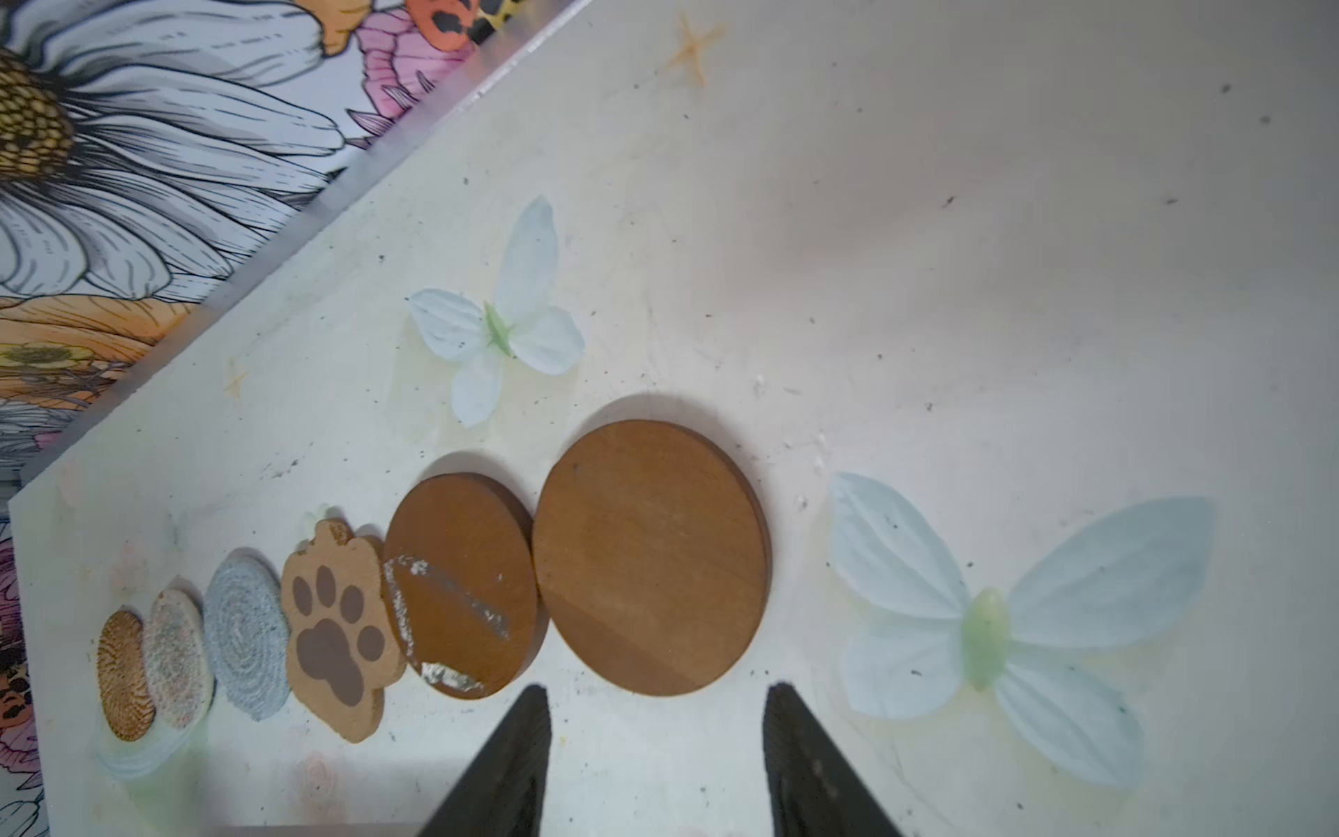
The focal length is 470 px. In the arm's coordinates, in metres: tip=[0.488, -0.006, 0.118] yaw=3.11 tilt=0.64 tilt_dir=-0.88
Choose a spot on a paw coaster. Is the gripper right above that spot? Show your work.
Paw coaster: at (346, 660)
Spot straight below the gripper: (757, 584)
Error right in the image ≈ -0.255 m
Error up in the image ≈ -0.075 m
Image right, in the arm's axes = (cos(yaw), sin(yaw)) = (cos(3.11), sin(3.11)) = (-1.000, 0.032)
Image up, in the arm's axes = (-sin(yaw), cos(yaw)) = (-0.032, -1.000)
Move = error right · image right + error up · image up = -0.255 · (-1.000, 0.032) + (-0.075) · (-0.032, -1.000) = (0.257, 0.067) m
New position = tip + move = (0.488, -0.006) + (0.257, 0.067) = (0.745, 0.061) m
Distance to move = √(0.257² + 0.067²) = 0.266 m
Lined up (within 0.02 m)? 0.266 ≥ 0.02, so no
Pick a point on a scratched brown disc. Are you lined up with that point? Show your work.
Scratched brown disc: at (457, 570)
Spot straight below the gripper: (757, 584)
Error right in the image ≈ -0.155 m
Error up in the image ≈ -0.012 m, ignoring height (the point only appears above the landing spot because of the viewpoint)
Image right, in the arm's axes = (cos(yaw), sin(yaw)) = (cos(3.11), sin(3.11)) = (-1.000, 0.032)
Image up, in the arm's axes = (-sin(yaw), cos(yaw)) = (-0.032, -1.000)
Move = error right · image right + error up · image up = -0.155 · (-1.000, 0.032) + (-0.012) · (-0.032, -1.000) = (0.155, 0.007) m
New position = tip + move = (0.488, -0.006) + (0.155, 0.007) = (0.643, 0.001) m
Distance to move = √(0.155² + 0.007²) = 0.155 m
Lined up (within 0.02 m)? 0.155 ≥ 0.02, so no
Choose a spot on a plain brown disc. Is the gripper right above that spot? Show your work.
Plain brown disc: at (653, 562)
Spot straight below the gripper: (757, 584)
Error right in the image ≈ -0.044 m
Error up in the image ≈ 0.003 m
Image right, in the arm's axes = (cos(yaw), sin(yaw)) = (cos(3.11), sin(3.11)) = (-1.000, 0.032)
Image up, in the arm's axes = (-sin(yaw), cos(yaw)) = (-0.032, -1.000)
Move = error right · image right + error up · image up = -0.044 · (-1.000, 0.032) + 0.003 · (-0.032, -1.000) = (0.044, -0.004) m
New position = tip + move = (0.488, -0.006) + (0.044, -0.004) = (0.532, -0.010) m
Distance to move = √(0.044² + (-0.004)²) = 0.044 m
Lined up (within 0.02 m)? 0.044 ≥ 0.02, so no
